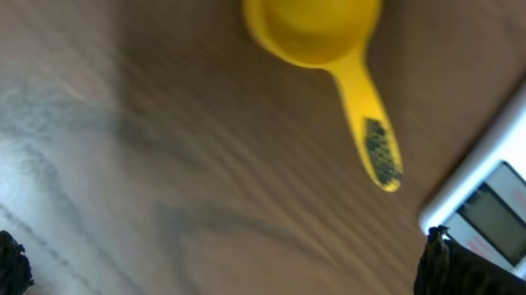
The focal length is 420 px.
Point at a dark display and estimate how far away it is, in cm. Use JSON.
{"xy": [486, 213], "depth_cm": 24.6}
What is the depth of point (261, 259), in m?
0.235
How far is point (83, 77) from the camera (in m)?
0.203
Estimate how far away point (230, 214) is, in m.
0.228
